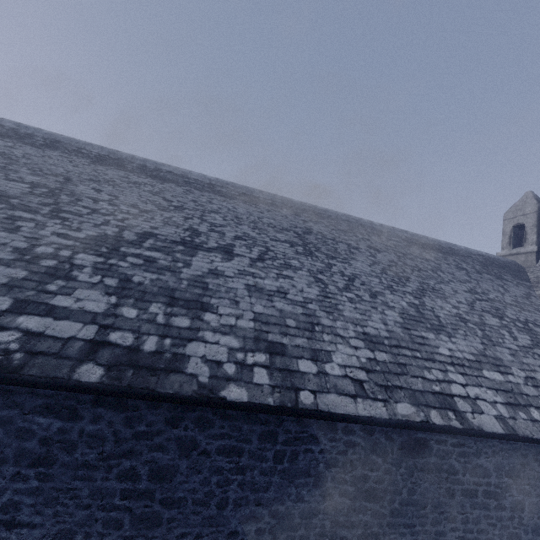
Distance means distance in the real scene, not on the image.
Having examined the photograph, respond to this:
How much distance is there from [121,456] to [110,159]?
9.88 meters

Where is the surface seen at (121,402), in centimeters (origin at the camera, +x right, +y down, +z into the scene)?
(-211, 188, 384)

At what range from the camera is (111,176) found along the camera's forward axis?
353 inches

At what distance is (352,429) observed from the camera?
4.55 meters

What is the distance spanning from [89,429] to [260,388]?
2.41m

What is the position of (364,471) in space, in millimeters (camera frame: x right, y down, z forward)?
(1575, 3368, 4520)

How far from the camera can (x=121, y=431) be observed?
12.4ft

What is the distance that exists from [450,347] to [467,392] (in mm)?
1260

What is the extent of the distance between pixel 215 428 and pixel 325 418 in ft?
5.61

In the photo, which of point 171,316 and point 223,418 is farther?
point 171,316

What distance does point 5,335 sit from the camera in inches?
148

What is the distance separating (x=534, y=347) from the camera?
25.5ft

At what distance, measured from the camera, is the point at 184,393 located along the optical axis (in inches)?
151

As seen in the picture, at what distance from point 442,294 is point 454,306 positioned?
560 mm

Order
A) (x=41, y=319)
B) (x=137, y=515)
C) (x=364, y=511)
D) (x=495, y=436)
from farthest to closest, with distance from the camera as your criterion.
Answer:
(x=495, y=436)
(x=364, y=511)
(x=41, y=319)
(x=137, y=515)

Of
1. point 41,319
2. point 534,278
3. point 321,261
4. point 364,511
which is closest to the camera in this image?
point 41,319

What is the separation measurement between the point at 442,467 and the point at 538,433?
2156 mm

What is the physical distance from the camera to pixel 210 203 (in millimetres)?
9398

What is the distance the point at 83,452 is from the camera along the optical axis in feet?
12.0

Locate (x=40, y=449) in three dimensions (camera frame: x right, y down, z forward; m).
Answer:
(-3.03, 2.37, 3.56)

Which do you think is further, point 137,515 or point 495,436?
point 495,436

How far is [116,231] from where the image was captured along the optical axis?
6.46 m

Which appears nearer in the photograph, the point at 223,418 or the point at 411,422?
the point at 223,418
